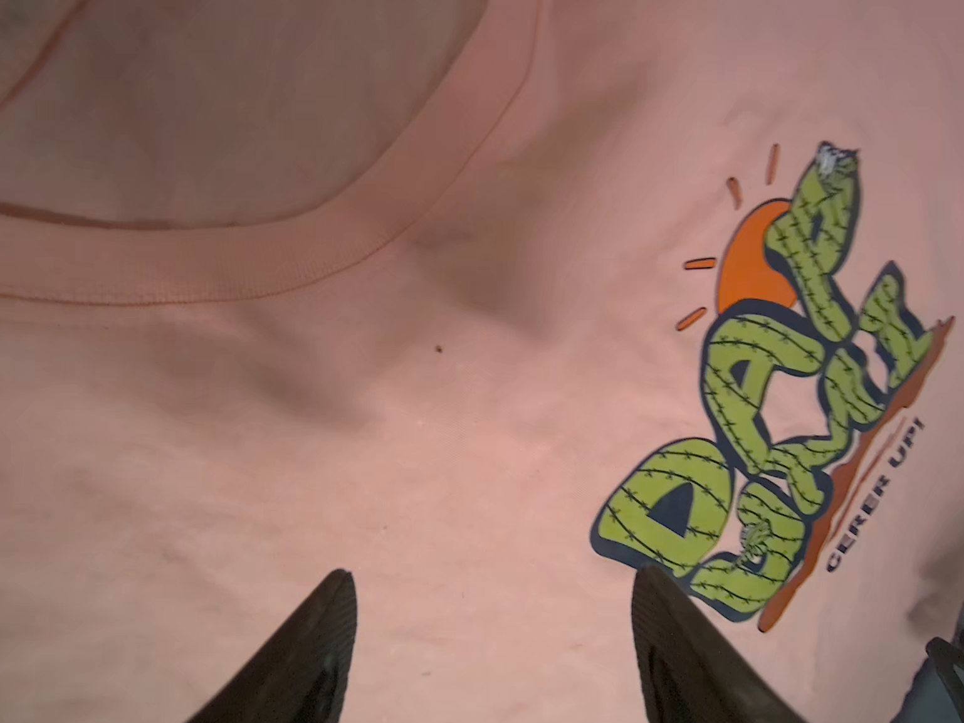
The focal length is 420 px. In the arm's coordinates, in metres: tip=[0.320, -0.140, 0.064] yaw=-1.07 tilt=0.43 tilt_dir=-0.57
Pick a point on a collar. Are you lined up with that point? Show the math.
Collar: at (219, 273)
Where the gripper would land: (431, 478)
Error right in the picture ≈ -0.052 m
Error up in the picture ≈ 0.065 m
Picture right, in the arm's axes = (cos(yaw), sin(yaw)) = (cos(-1.07), sin(-1.07)) = (0.480, -0.877)
Picture up, in the arm's axes = (-sin(yaw), cos(yaw)) = (0.877, 0.480)
Move = error right * picture right + error up * picture up = -0.052 * (0.480, -0.877) + 0.065 * (0.877, 0.480) = (0.032, 0.077) m
New position = tip + move = (0.320, -0.140) + (0.032, 0.077) = (0.352, -0.063) m
Length of the move = sqrt(0.032^2 + 0.077^2) = 0.083 m
Lined up (within 0.02 m)? 0.083 >= 0.02, so no
